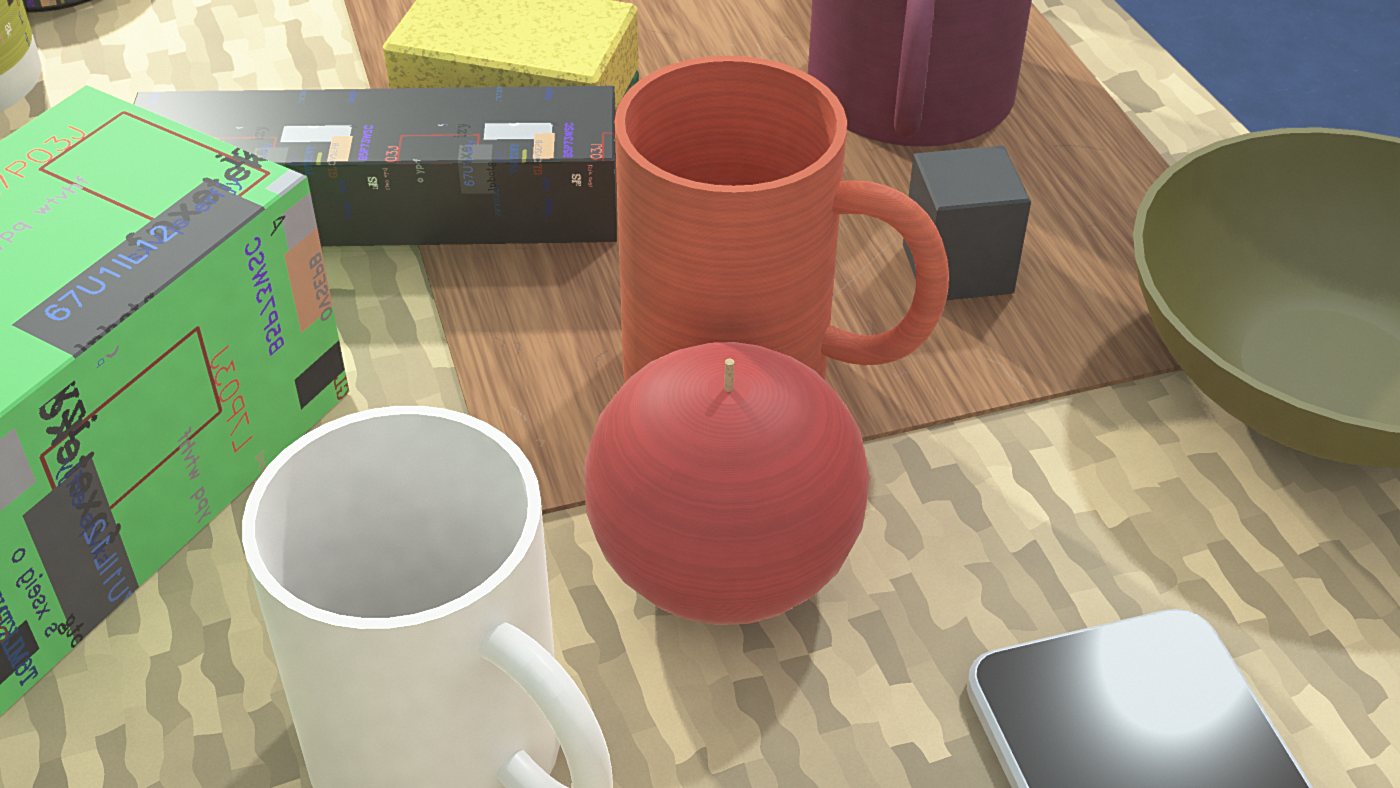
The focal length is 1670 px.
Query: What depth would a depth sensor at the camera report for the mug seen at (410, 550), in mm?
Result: about 459 mm
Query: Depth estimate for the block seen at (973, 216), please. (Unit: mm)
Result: about 568 mm
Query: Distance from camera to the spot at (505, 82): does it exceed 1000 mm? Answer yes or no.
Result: no
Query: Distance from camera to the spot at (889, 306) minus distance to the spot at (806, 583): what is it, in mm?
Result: about 131 mm
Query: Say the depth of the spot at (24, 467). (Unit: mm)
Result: about 440 mm
